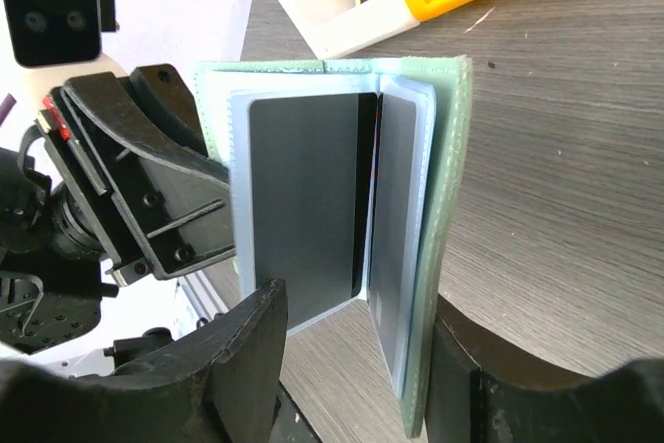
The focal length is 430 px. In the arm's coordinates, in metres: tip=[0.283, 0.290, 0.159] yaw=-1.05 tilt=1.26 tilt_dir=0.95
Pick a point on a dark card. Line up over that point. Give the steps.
Dark card: pixel (306, 200)
Where the gripper would land: (559, 300)
Error right in the image ≈ -0.001 m
Error up in the image ≈ 0.029 m
Image right, in the arm's axes = (cos(yaw), sin(yaw)) = (cos(-1.05), sin(-1.05)) = (0.498, -0.867)
Image up, in the arm's axes = (-sin(yaw), cos(yaw)) = (0.867, 0.498)
Move = error right * image right + error up * image up = -0.001 * (0.498, -0.867) + 0.029 * (0.867, 0.498) = (0.025, 0.015) m
Goal = tip + move = (0.283, 0.290) + (0.025, 0.015) = (0.308, 0.305) m
Distance to move = sqrt(0.025^2 + 0.015^2) = 0.029 m
Lined up before moving (within 0.02 m)? 0.029 >= 0.02, so no
